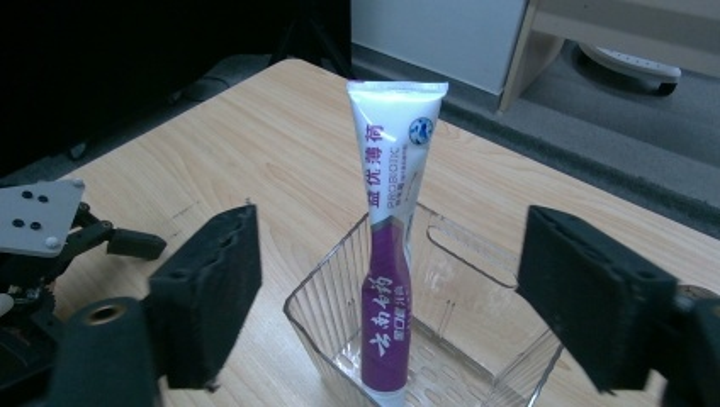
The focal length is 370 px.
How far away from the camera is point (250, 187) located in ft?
1.231

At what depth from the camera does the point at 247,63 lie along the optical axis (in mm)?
1694

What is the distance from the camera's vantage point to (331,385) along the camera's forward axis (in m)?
0.225

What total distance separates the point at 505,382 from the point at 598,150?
1.324 m

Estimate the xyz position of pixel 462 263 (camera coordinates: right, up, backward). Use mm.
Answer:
(58, -33, -203)

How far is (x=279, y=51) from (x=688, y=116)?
5.149 feet

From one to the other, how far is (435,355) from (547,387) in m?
0.075

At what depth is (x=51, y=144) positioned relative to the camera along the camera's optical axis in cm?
125.0

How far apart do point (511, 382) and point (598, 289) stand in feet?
0.508

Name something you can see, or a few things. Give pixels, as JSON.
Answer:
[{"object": "small clear plastic box", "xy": [318, 319]}]

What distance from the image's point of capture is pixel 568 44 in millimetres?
1754

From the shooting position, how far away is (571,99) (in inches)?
57.54

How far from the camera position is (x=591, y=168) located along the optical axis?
3.993 ft

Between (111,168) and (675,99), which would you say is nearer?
(111,168)

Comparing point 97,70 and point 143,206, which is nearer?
point 143,206

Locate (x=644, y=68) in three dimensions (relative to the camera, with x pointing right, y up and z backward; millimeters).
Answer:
(1105, 526, -1412)

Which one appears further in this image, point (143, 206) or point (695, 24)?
point (695, 24)

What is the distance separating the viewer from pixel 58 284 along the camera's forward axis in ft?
1.003
